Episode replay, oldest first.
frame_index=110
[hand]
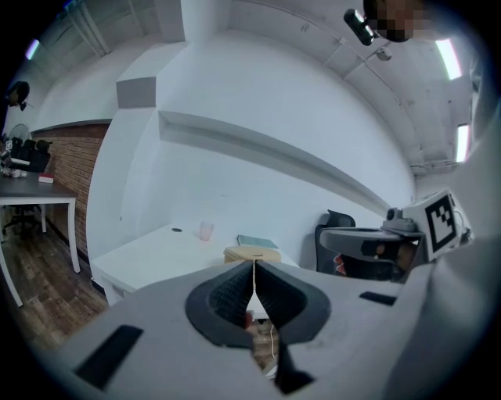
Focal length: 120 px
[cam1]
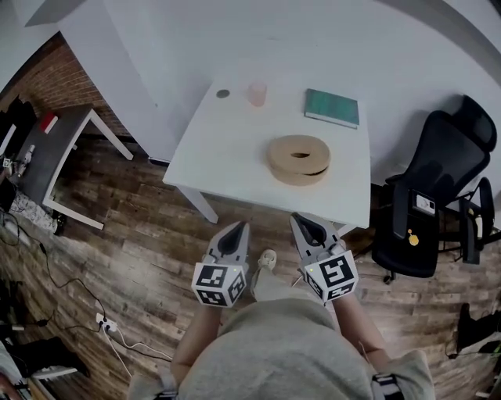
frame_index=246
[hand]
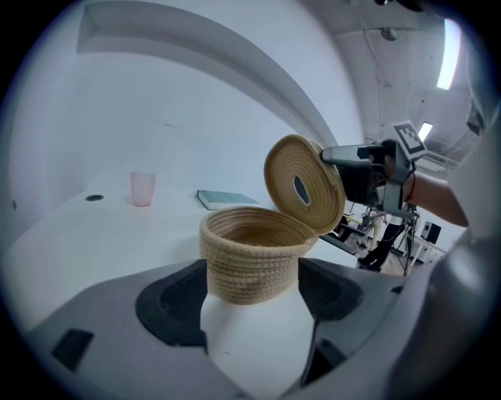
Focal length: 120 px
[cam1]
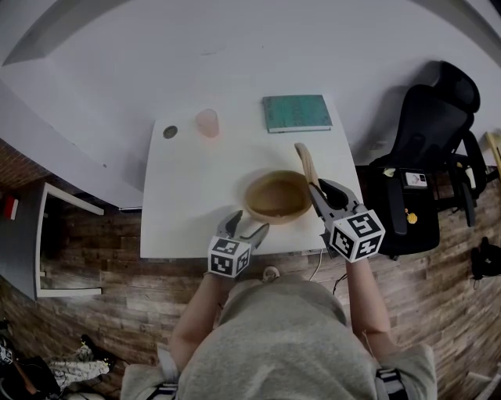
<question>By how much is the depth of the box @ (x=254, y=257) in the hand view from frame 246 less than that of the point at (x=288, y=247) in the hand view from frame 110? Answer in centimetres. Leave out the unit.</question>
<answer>79.9</answer>
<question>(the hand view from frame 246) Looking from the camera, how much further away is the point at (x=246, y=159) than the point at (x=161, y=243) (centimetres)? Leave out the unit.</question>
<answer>44.0</answer>
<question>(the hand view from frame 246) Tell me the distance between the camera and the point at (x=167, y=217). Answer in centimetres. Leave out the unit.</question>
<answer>28.3</answer>
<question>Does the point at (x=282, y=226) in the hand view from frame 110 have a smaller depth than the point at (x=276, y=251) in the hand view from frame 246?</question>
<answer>No</answer>
